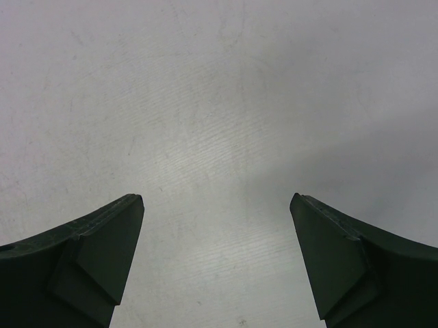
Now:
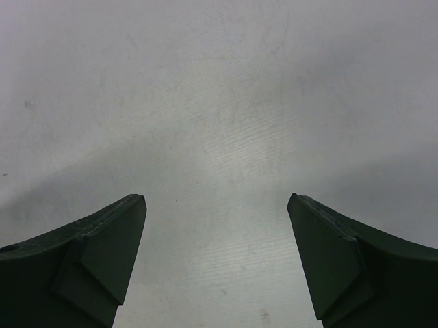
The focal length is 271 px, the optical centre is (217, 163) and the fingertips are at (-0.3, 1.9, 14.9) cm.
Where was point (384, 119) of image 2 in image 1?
[347, 111]
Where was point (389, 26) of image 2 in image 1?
[346, 16]
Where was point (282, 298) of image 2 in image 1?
[258, 302]
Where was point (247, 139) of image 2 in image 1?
[210, 139]
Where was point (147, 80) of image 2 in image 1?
[97, 82]
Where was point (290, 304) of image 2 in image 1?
[267, 308]
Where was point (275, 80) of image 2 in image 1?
[235, 76]
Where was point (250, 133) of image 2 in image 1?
[214, 133]
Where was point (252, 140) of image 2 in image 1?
[216, 140]
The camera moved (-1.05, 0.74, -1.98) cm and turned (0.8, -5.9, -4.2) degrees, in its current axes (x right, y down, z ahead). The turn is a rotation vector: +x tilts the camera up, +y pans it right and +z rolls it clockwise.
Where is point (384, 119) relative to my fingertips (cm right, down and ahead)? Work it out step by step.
Match in image 1: (347, 111)
Lens distortion: small
Without the rotation = (347, 111) rotated by (-0.8, 5.9, 4.2) degrees = (386, 123)
Disparity in y = 123 - 119 = 4 px, too small to triangulate
Estimated depth ≈ 27.5 cm
Right of the camera ≈ 17.2 cm
Down from the camera ≈ -4.5 cm
Offset = (right, down, depth) - fingertips = (17.2, -4.5, 27.5) - (-0.3, 1.9, 14.9) = (17.5, -6.4, 12.6) cm
Would the fingertips close on that exact spot? no
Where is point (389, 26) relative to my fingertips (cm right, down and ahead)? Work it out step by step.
Match in image 1: (346, 16)
Lens distortion: small
Without the rotation = (346, 16) rotated by (-0.8, 5.9, 4.2) degrees = (392, 24)
Disparity in x = 392 - 389 = 3 px, too small to triangulate
Estimated depth ≈ 27.3 cm
Right of the camera ≈ 17.6 cm
Down from the camera ≈ -14.0 cm
Offset = (right, down, depth) - fingertips = (17.6, -14.0, 27.3) - (-0.3, 1.9, 14.9) = (17.9, -15.9, 12.4) cm
Would the fingertips close on that exact spot? no
